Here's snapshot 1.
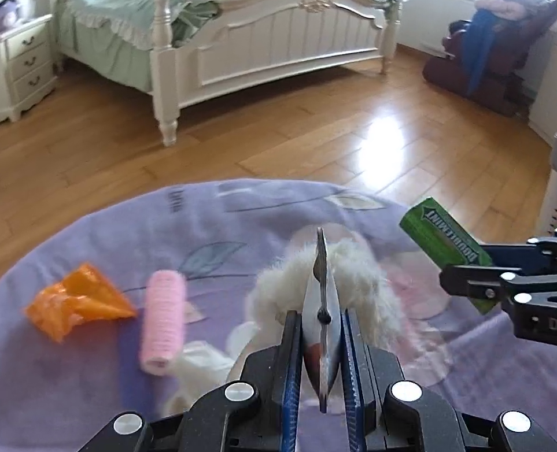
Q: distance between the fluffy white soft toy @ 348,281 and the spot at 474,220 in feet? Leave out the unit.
4.2
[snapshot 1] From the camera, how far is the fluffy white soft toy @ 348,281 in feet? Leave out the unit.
0.4
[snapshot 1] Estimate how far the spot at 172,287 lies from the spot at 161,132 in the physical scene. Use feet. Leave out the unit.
4.4
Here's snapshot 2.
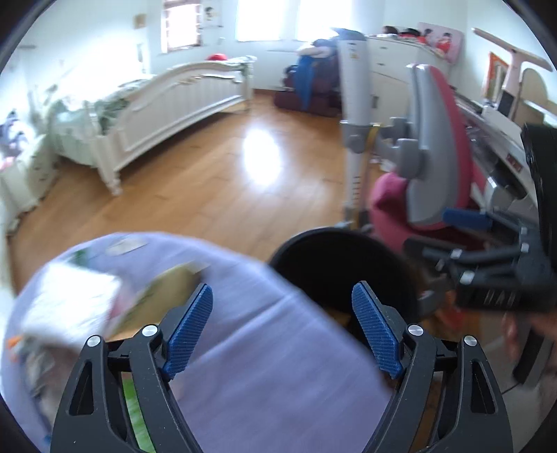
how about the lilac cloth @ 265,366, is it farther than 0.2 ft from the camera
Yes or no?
yes
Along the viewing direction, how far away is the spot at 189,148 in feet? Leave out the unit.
5.0
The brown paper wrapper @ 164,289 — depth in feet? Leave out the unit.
0.5
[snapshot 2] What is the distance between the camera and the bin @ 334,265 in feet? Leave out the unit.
1.4
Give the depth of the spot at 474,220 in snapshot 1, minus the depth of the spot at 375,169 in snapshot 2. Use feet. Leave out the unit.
-0.8
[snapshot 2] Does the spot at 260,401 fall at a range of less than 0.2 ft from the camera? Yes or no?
no
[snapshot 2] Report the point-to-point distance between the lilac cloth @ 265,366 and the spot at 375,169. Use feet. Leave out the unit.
5.2
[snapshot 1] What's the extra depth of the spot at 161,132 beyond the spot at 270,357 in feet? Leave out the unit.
4.4
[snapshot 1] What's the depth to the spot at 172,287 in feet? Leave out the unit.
0.8
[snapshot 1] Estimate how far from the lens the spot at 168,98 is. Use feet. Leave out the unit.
4.4
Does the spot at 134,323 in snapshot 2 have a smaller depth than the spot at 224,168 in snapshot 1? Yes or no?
yes
